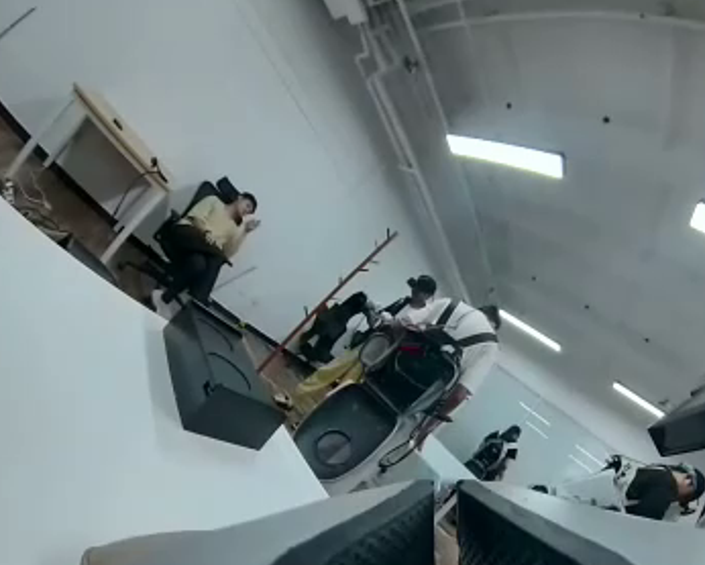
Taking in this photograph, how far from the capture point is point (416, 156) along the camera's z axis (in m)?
3.535

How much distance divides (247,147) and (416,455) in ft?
10.105

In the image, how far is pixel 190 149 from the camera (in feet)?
9.272

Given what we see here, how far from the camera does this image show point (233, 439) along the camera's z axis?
16.56 inches

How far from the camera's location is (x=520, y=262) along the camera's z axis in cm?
437.9

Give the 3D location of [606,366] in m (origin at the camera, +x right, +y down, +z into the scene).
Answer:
(4.216, 1.332, 3.886)

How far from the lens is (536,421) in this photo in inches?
150.92

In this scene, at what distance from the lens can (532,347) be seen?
15.385 feet

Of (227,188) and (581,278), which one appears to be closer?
(227,188)

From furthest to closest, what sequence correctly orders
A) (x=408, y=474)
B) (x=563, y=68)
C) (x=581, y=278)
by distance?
(x=581, y=278)
(x=563, y=68)
(x=408, y=474)

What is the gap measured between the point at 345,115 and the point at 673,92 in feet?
10.023

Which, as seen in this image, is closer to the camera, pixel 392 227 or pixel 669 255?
pixel 669 255

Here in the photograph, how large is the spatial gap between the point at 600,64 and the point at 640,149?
78.8 centimetres

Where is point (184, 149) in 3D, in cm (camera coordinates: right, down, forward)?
(-158.3, -122.8, 279.8)

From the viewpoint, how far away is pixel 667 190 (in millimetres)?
1739

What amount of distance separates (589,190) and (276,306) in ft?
12.545

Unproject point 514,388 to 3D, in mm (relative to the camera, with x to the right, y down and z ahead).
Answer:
(2609, 1730, 4349)

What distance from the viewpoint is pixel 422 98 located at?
303.9 cm

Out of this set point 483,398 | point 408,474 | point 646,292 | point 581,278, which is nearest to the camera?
point 408,474

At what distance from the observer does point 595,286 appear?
3237 millimetres

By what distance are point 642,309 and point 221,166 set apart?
500.1 cm

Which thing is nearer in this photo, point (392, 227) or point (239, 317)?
point (239, 317)

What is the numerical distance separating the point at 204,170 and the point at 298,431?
8.732 ft
